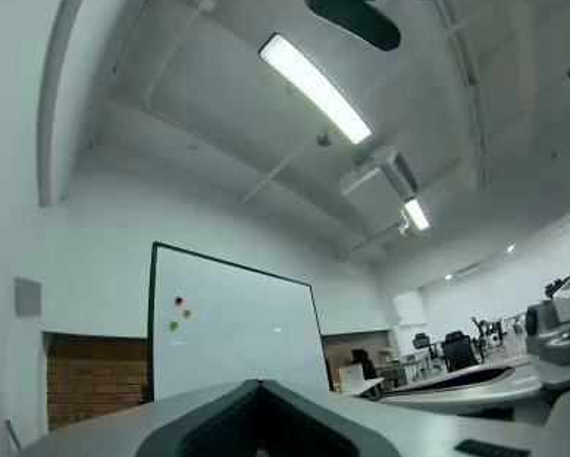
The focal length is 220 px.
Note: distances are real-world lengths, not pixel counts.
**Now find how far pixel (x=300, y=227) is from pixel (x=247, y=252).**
It comes to 1.39 m.

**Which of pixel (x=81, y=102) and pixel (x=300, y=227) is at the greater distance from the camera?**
Pixel (x=300, y=227) is further away.

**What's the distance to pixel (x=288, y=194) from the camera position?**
It's 2.91 m away.

